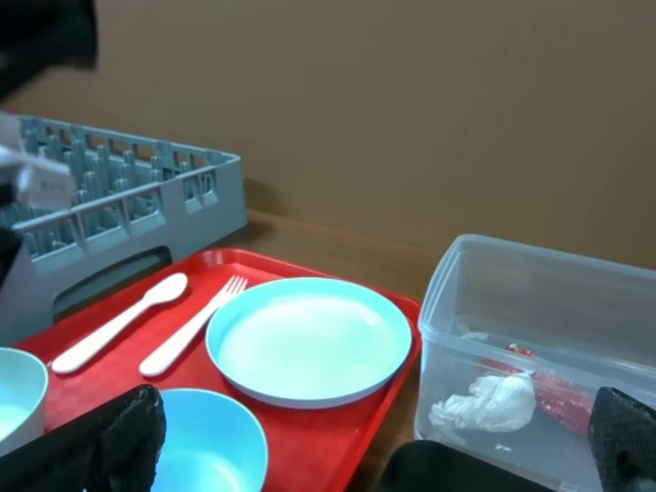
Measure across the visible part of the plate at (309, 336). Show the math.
Real size ≈ 17.8 cm
Edge pixels: (207, 343), (410, 343)
Size in pixels = 410 - 207 = 203 px
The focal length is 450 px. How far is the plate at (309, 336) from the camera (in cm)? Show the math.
Depth = focal length · real size / size in pixels = 450 · 17.8 / 203 = 39.5 cm
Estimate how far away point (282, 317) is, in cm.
44.4
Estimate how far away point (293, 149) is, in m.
0.666
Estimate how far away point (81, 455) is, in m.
0.069
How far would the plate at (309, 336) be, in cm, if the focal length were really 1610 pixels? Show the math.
Depth = focal length · real size / size in pixels = 1610 · 17.8 / 203 = 141.2 cm
